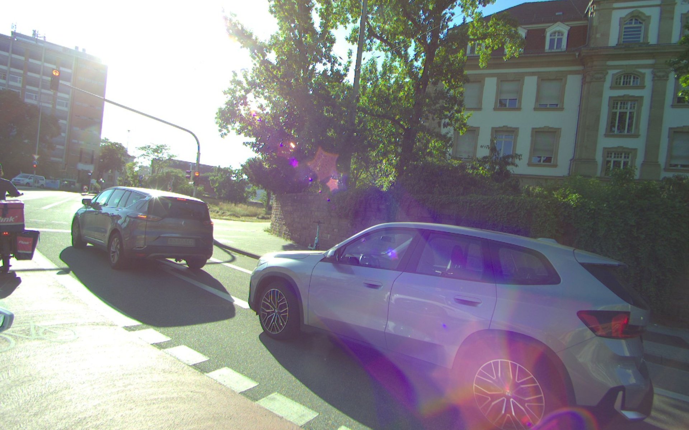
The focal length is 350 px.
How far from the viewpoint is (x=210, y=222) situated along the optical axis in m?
7.80

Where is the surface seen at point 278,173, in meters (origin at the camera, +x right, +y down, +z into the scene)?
(-3.94, -2.86, 20.67)

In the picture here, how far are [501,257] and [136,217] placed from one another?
661 centimetres

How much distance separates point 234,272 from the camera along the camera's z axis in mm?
8720

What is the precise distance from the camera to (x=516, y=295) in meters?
2.92

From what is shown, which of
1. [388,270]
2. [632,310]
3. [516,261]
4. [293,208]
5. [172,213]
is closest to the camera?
[632,310]

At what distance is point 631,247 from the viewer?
314 inches

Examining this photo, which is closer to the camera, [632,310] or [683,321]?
[632,310]

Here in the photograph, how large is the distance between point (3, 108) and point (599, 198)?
349 ft

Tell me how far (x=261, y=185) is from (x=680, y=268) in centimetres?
1849

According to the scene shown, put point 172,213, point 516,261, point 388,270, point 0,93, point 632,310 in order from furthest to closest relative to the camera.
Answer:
point 0,93
point 172,213
point 516,261
point 388,270
point 632,310

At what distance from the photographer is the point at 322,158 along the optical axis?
15.3 metres

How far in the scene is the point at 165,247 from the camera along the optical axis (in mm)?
7031

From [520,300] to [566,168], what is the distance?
97.0 feet

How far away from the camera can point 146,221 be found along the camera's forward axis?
682 cm

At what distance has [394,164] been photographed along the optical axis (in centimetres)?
2053

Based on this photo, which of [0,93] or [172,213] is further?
[0,93]

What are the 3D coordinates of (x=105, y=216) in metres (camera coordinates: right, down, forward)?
(-5.13, -0.16, 7.56)

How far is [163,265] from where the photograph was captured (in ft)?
27.5

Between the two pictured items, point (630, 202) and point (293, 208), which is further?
point (293, 208)

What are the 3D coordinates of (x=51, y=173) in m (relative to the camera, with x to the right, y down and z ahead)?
(-61.68, -10.39, 74.18)

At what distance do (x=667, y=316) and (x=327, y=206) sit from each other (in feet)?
35.1

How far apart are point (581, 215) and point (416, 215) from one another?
4.48 m
